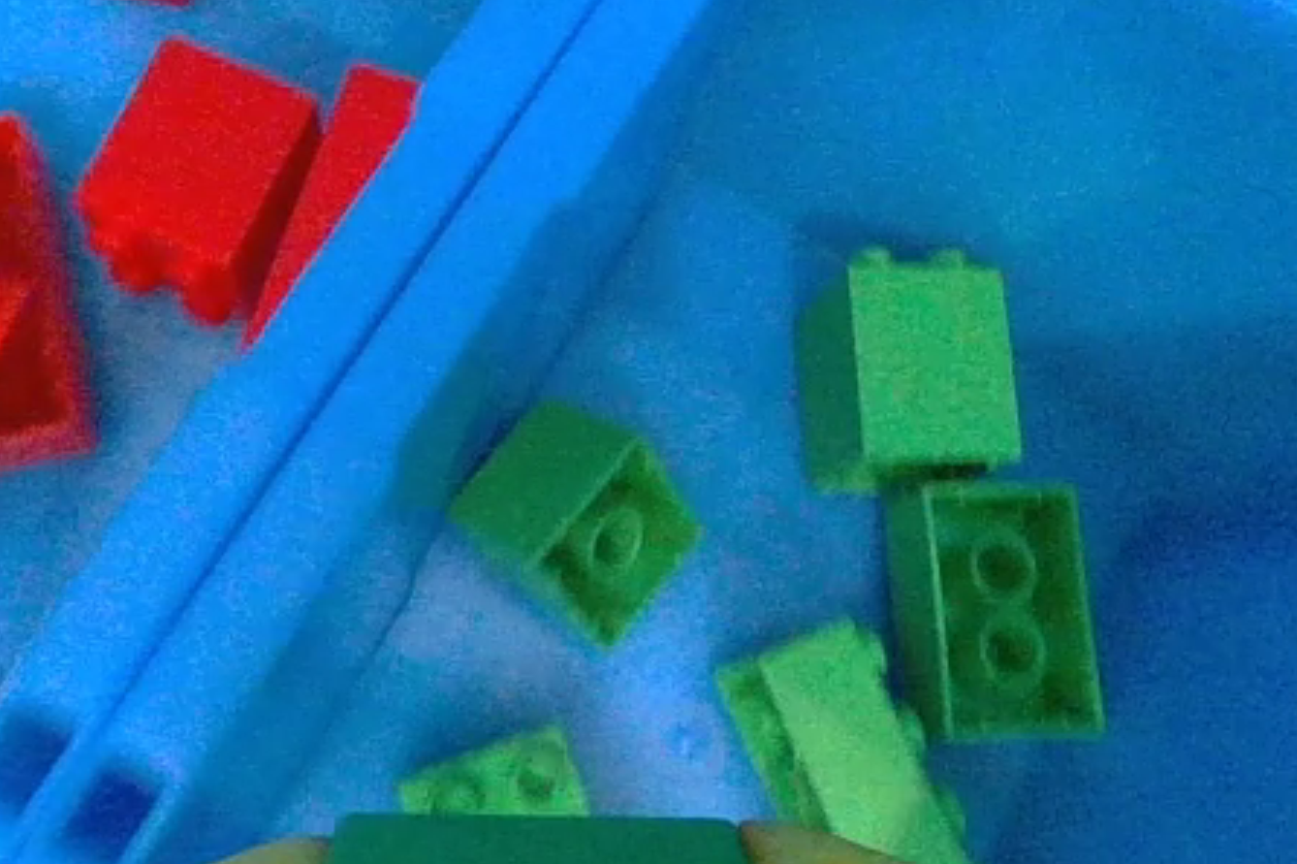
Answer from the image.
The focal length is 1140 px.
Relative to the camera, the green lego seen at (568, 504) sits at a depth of 8 inches.
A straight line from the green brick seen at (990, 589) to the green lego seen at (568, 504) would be 3 inches long.
